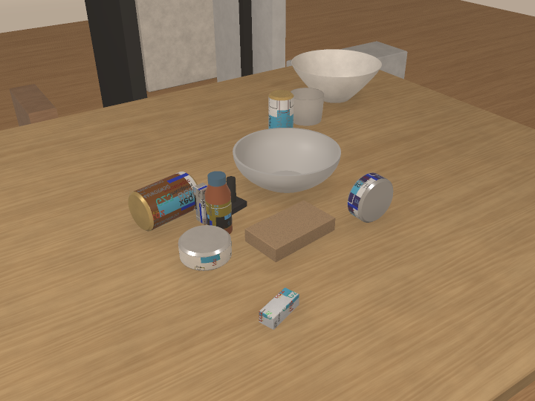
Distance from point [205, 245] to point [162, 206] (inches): 4.8
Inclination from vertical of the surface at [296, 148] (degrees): 41
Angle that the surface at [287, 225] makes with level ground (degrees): 0
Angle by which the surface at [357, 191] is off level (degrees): 53
